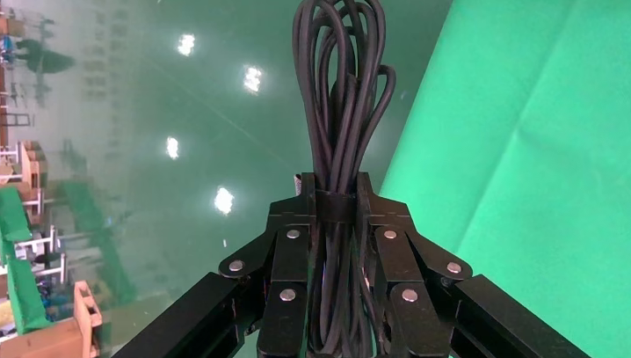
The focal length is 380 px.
[request] I wonder if the spot at pixel (339, 244) is further away from the camera than the spot at pixel (267, 347).
[reply] Yes.
[request] I wonder if the spot at pixel (413, 274) is further away from the camera than the spot at pixel (350, 196).
[reply] No.
[request] Camera distance of the spot at pixel (337, 171)?
[reply] Close to 15.5 centimetres.
[request] Along the viewing direction, how far away is the spot at pixel (323, 175)?
[reply] The depth is 16.0 centimetres.
[request] Please tell me the depth of the spot at pixel (344, 325) as seen from the camera.
[reply] Somewhere near 15.4 centimetres.
